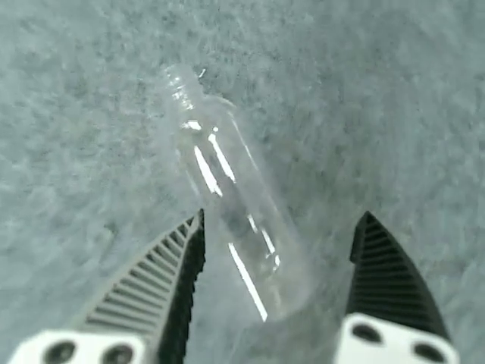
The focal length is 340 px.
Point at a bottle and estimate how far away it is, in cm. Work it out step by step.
Pixel: (226, 174)
Opposite edges: (173, 66), (295, 311)
Size in the image = √((295 - 173)² + (311 - 66)²) = 274 px
Actual size ≈ 13.4 cm
Depth = focal length · actual size / size in the image = 340 · 13.4 / 274 = 16.6 cm
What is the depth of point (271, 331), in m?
0.17
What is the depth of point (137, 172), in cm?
16.2
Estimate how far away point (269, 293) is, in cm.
16.9
